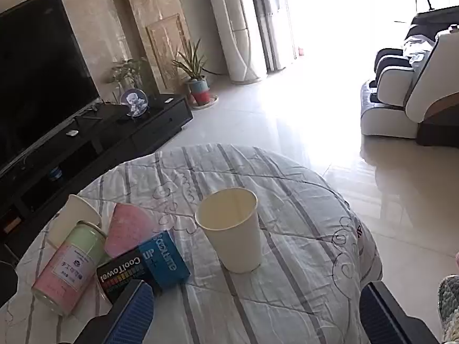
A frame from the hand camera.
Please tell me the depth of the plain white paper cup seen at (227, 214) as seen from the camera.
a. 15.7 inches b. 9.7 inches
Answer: a
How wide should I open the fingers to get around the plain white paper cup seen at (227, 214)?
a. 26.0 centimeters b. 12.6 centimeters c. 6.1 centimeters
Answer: c
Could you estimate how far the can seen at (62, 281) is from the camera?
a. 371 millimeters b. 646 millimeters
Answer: a
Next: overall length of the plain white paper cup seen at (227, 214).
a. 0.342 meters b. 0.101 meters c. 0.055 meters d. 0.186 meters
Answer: b
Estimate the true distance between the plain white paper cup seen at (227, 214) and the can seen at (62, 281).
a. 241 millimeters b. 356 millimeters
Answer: a
